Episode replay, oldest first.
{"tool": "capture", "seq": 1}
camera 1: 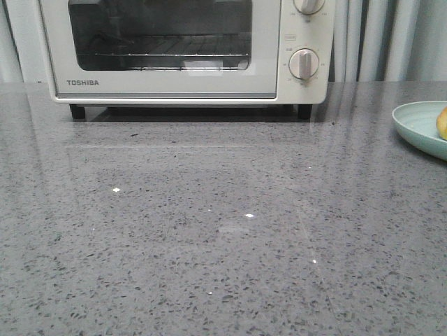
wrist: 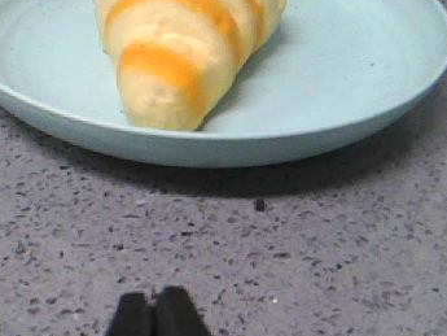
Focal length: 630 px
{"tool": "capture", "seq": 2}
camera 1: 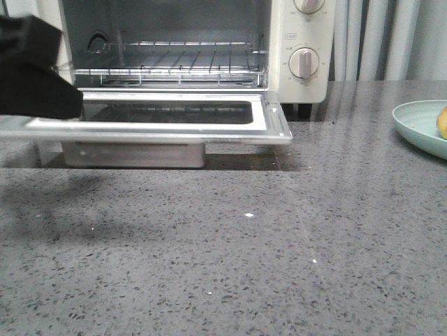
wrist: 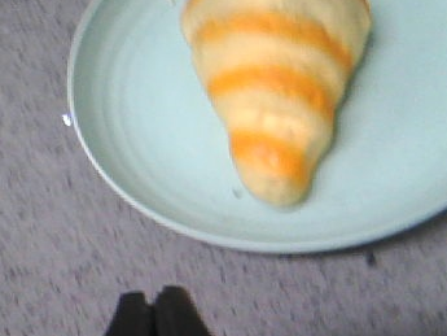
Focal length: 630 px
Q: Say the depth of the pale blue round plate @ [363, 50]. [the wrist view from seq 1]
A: 28.7 centimetres
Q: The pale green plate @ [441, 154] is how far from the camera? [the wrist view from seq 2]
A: 27.4 centimetres
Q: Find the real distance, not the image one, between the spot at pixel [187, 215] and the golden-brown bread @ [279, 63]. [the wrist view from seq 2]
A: 7.4 centimetres
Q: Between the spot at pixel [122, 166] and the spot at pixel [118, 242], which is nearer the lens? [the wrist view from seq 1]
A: the spot at pixel [118, 242]
